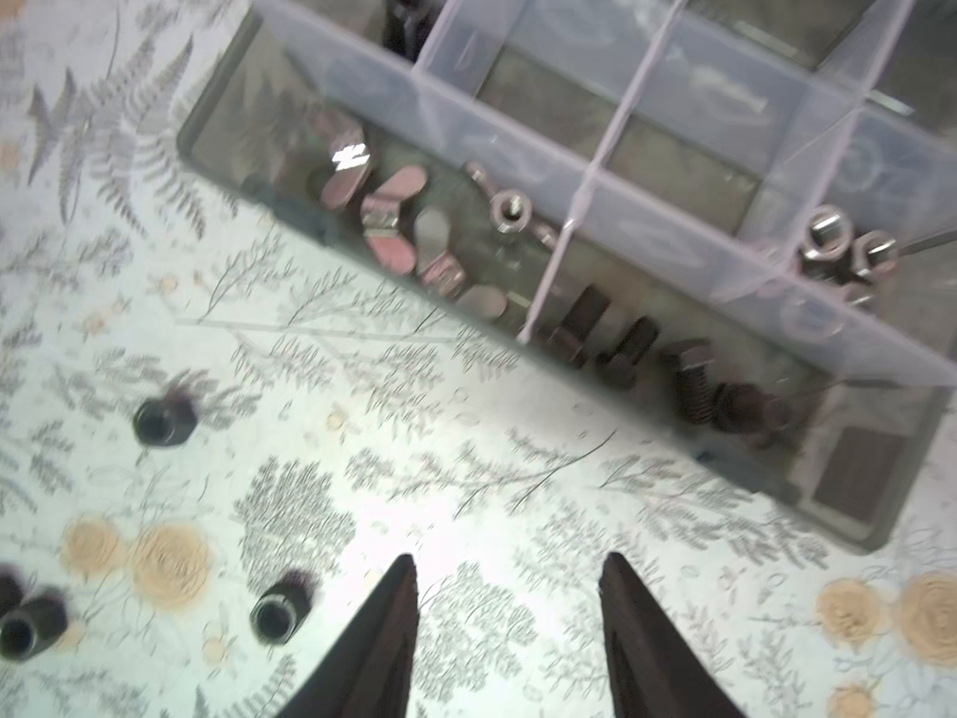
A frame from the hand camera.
how far is the silver domed nut at pixel <873, 248> away from the gripper tips
roughly 21.8 centimetres

left/right distance from the fingertips to the black nut at pixel <32, 626>
left by 21.3 centimetres

